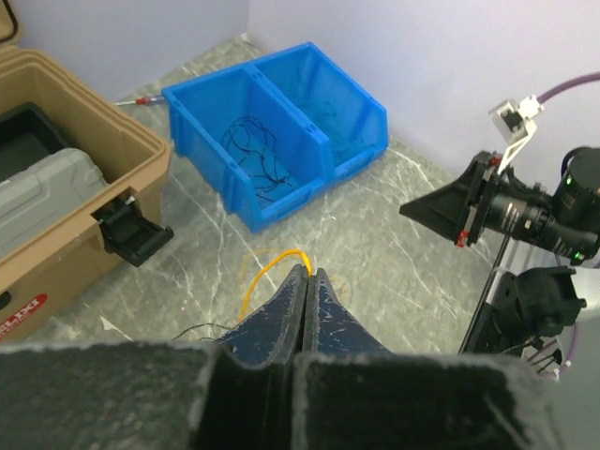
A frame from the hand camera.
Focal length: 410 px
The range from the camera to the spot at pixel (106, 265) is 53.5 centimetres.
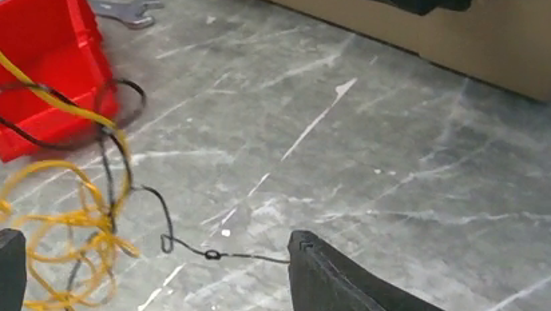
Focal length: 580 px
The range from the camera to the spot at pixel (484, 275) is 38.8 centimetres.
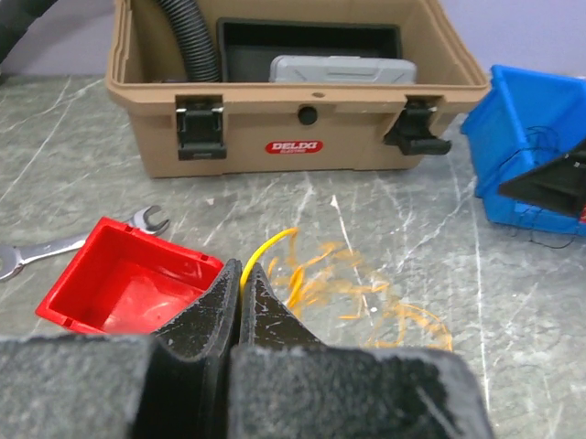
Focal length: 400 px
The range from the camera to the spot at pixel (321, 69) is 50.9 centimetres.
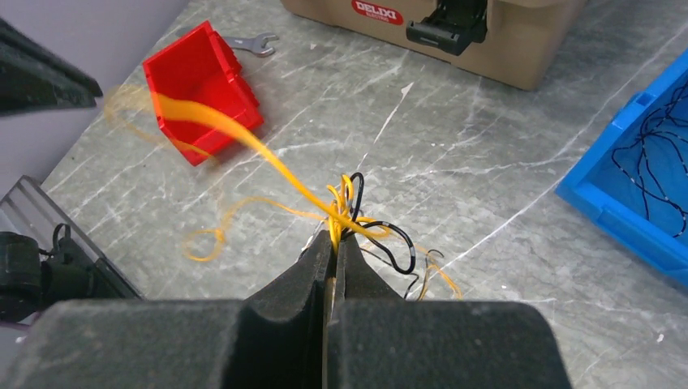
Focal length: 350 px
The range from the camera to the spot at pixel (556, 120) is 39.7 centimetres.
